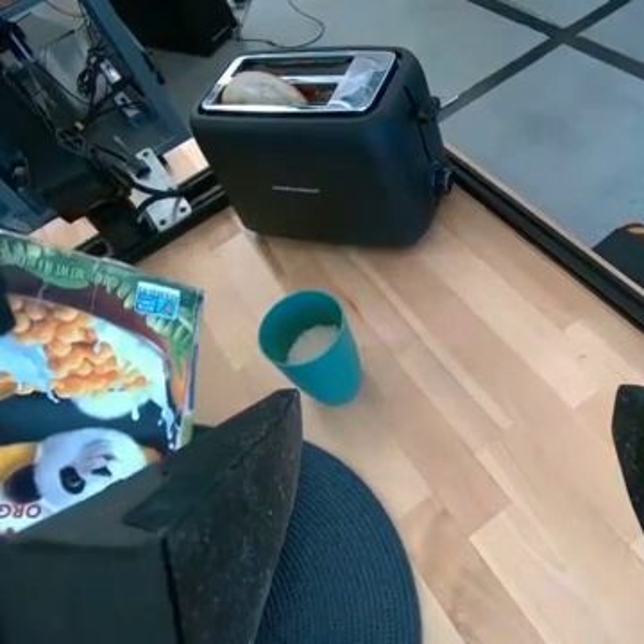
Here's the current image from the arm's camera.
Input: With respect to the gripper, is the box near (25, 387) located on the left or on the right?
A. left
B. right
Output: A
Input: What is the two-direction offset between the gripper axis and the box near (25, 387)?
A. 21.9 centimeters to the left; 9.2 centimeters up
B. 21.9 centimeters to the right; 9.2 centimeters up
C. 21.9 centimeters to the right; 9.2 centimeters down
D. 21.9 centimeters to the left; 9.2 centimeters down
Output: D
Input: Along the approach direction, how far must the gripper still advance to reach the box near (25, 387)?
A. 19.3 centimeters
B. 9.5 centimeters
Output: A
